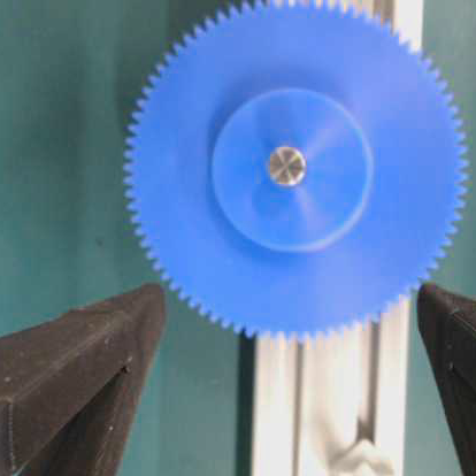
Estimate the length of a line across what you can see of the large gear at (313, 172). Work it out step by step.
Physical span ≈ 12.4 cm
Endpoints: (129, 160), (461, 183)
Span in pixels = sqrt((461 - 129)^2 + (183 - 160)^2) = 333 px
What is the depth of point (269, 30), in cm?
27.0
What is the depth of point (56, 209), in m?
0.331
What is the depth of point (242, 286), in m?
0.276
